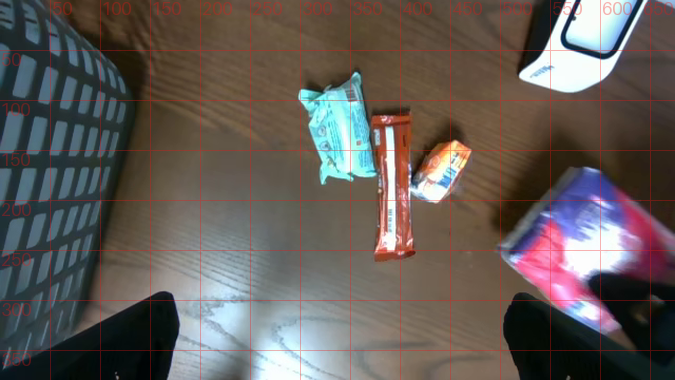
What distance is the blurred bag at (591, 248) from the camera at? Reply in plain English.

From the lens, the blurred bag at (591, 248) is about 37.1 centimetres away.

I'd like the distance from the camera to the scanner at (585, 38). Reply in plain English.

The range from the camera to the scanner at (585, 38) is 38.4 centimetres.

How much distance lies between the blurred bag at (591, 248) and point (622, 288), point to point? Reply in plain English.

distance from the blurred bag at (591, 248) to point (622, 288) is roughly 4.9 centimetres

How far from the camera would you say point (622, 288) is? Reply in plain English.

Along the camera's viewing axis, point (622, 288) is 33.5 centimetres out.

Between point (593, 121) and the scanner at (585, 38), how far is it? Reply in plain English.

The real-world distance between the scanner at (585, 38) and point (593, 121) is approximately 13.0 centimetres.

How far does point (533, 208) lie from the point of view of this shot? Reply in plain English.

Point (533, 208) has a depth from the camera of 45.6 centimetres.

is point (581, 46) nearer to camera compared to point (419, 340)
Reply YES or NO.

YES

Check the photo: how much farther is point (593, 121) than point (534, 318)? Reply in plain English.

Depth-wise, point (593, 121) exceeds point (534, 318) by 38.2 centimetres.

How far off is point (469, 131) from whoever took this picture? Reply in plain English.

The z-distance from the camera to point (469, 131) is 44.5 centimetres.

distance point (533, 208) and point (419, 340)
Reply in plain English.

In the real scene, point (533, 208) and point (419, 340) are separated by 23.2 centimetres, point to point.

